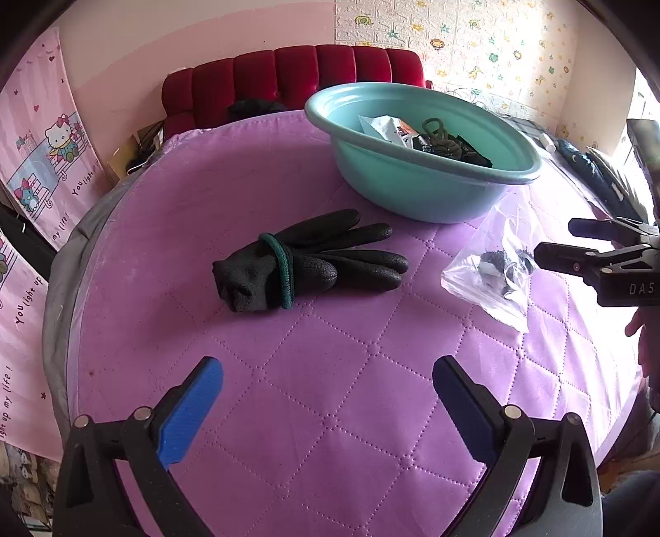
Please compare the point at (405,135) and the point at (410,183) and say which is nearer to the camera. Tell me briefly.
Closer: the point at (410,183)
Please compare the point at (333,377) and the point at (424,133) and say which is nearer to the camera. Tell me briefly.
Closer: the point at (333,377)
What distance is the point at (259,386) from the camera at? Give it in cm. Tell me briefly.
16.2 cm or so.
